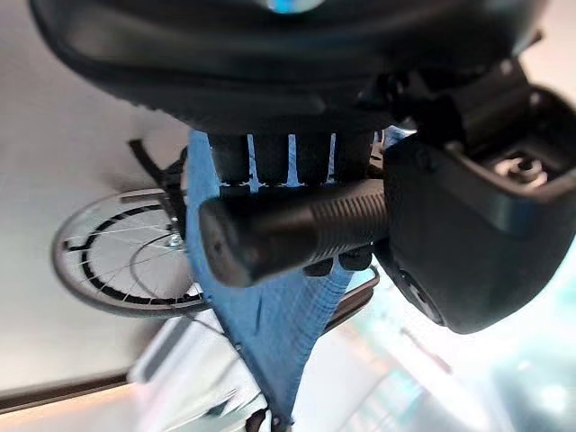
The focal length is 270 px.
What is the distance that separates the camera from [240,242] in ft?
0.295

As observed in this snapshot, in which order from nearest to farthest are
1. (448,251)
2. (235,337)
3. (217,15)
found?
(217,15) < (448,251) < (235,337)

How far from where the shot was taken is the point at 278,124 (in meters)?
0.072

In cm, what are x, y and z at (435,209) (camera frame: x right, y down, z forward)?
(3.2, -0.4, 6.5)

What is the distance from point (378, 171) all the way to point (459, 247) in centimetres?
5.8

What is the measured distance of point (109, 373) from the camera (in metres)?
1.148

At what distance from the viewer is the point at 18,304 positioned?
0.771 m

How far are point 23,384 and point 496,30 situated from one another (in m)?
1.440

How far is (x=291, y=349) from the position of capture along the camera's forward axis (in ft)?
0.936

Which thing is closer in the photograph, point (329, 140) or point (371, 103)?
point (371, 103)

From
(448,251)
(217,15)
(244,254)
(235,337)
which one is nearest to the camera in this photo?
(217,15)

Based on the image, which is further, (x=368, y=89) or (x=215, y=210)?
(x=215, y=210)

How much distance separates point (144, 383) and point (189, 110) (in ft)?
4.861

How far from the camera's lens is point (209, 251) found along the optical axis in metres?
0.107

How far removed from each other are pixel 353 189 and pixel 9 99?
0.787 m

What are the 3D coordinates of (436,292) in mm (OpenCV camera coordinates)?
(39, 19, 78)

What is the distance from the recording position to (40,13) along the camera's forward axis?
39 mm

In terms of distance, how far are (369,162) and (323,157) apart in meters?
0.022

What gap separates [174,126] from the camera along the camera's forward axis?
777mm

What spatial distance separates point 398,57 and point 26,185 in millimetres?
892

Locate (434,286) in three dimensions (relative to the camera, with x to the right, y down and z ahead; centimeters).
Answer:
(3.8, 1.7, 7.8)

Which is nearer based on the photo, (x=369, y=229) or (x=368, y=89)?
(x=368, y=89)

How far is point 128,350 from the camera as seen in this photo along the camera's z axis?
3.771ft
